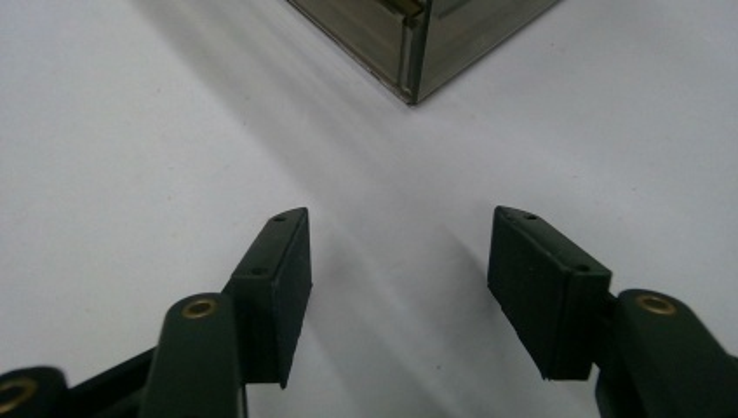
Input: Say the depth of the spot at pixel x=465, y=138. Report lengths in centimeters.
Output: Depth: 13.2 cm.
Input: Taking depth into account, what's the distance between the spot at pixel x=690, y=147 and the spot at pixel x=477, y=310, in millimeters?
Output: approx 97 mm
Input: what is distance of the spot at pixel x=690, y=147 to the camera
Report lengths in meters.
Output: 0.130 m or so.
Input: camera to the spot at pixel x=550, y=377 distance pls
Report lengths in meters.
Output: About 0.071 m.
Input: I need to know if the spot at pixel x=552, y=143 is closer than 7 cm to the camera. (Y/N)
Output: N.
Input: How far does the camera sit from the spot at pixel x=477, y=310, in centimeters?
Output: Depth: 10.9 cm.
